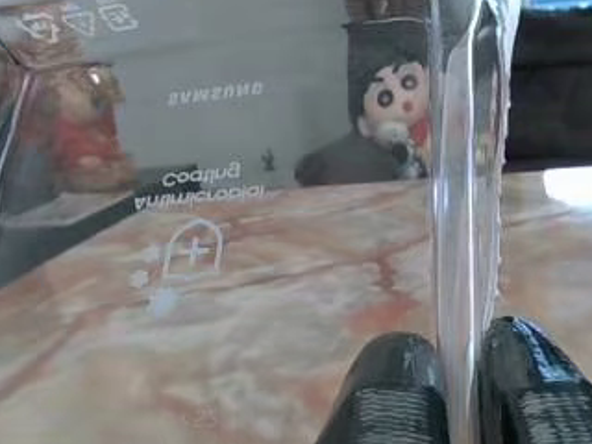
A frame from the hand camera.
Checking: how far is pixel (494, 198) from pixel (461, 354)?
(1) 1.3 centimeters
(2) 0.7 centimeters
(3) 0.4 centimeters
(4) 2.6 centimeters
4

Estimate depth: pixel (478, 357).
(1) 8.6 centimeters
(2) 15.6 centimeters
1

Please give distance of pixel (496, 387) from pixel (493, 330).
1.4 centimeters

